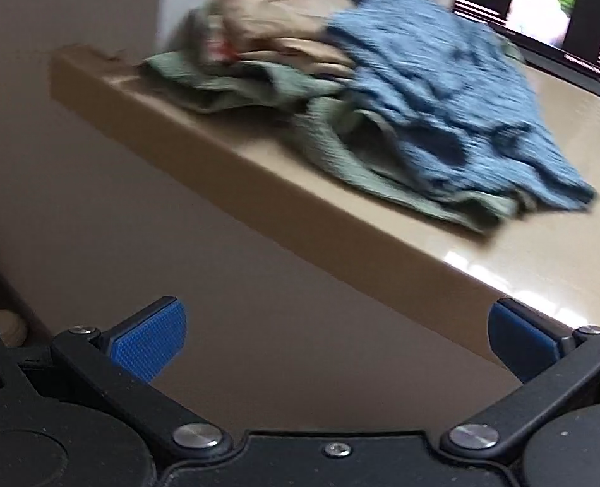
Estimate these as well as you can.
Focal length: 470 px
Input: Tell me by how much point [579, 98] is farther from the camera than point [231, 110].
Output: 0.230 metres
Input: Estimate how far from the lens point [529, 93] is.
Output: 0.403 metres
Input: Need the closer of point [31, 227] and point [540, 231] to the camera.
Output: point [540, 231]
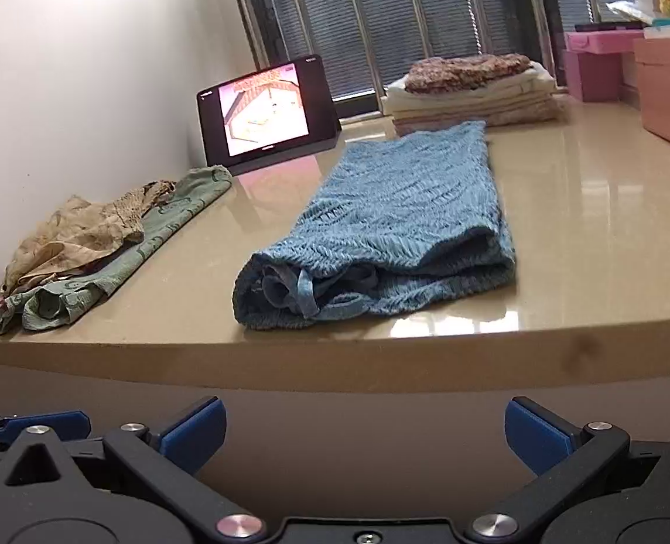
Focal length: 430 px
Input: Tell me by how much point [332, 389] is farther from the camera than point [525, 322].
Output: 0.045 metres
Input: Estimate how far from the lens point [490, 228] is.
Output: 0.236 metres
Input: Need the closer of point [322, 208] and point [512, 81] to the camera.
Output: point [322, 208]
